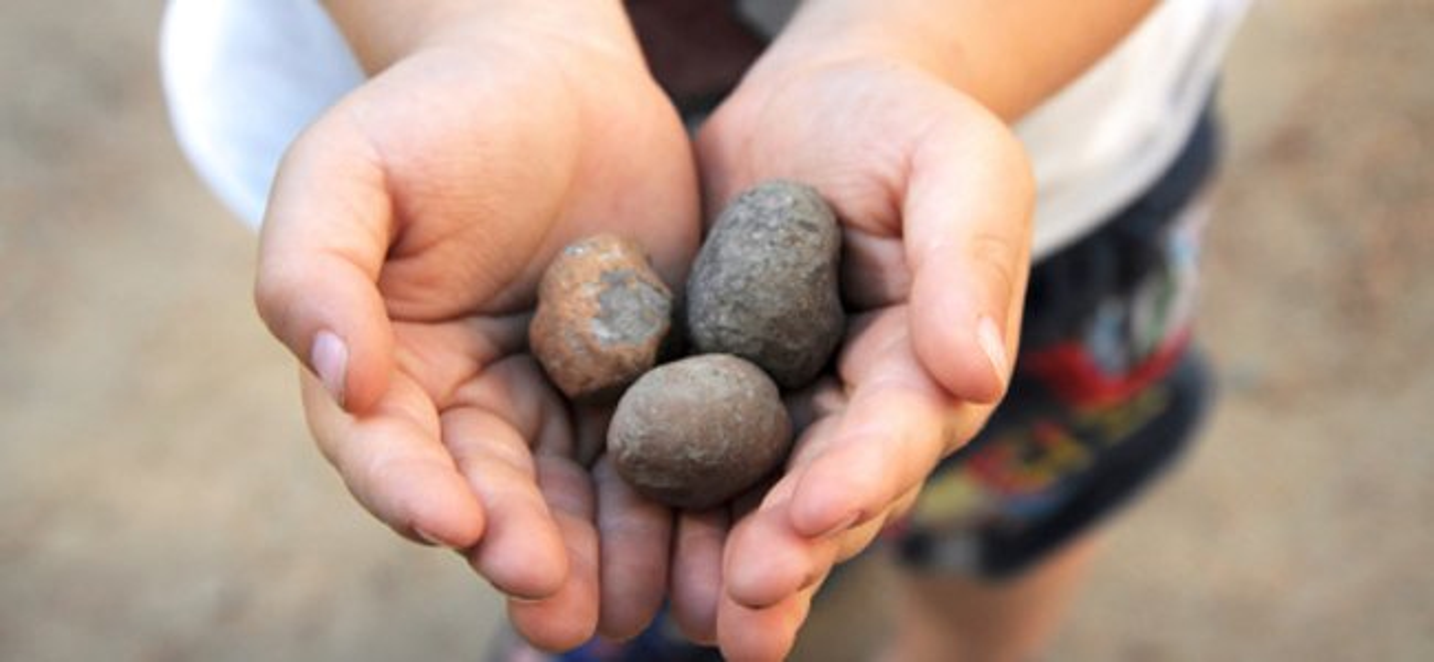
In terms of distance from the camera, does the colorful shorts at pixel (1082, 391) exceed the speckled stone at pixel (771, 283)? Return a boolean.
True

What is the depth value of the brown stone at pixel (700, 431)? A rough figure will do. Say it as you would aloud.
Forty-five centimetres.

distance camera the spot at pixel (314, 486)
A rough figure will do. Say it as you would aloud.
Seventy-eight centimetres.

